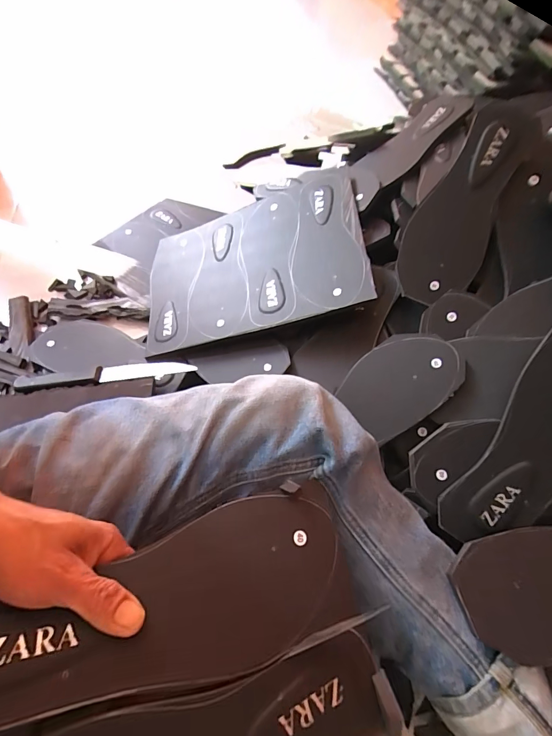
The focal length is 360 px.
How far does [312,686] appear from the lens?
9.27 inches

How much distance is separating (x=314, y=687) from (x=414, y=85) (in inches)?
49.32

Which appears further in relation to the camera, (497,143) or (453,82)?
(453,82)

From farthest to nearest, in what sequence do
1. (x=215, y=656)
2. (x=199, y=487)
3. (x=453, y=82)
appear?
1. (x=453, y=82)
2. (x=199, y=487)
3. (x=215, y=656)

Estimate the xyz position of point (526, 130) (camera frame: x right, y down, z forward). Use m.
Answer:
(0.295, -0.280, 0.425)

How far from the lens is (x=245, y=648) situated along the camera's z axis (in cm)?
23.1

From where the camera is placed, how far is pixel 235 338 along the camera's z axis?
1.673 ft

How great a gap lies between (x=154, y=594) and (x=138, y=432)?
139 millimetres

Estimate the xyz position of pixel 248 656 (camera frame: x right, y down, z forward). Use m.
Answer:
(-0.017, 0.183, 0.229)

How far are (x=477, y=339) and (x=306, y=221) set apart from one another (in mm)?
297

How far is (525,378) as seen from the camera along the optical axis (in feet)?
1.185

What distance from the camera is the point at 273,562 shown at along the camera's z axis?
264 millimetres

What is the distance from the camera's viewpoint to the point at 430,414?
1.344 feet

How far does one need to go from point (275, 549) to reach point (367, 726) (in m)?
0.120

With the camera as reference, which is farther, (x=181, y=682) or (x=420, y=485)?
(x=420, y=485)

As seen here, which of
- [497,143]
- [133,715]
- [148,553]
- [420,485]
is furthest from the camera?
[497,143]

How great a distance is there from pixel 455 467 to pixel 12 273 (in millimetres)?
844

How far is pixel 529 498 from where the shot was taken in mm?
352

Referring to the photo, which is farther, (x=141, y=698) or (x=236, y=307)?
(x=236, y=307)

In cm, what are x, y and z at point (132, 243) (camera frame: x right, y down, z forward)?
(-29.4, -25.6, 74.2)

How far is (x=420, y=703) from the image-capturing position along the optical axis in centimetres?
36.8

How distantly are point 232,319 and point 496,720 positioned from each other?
1.607 ft

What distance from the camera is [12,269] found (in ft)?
2.353
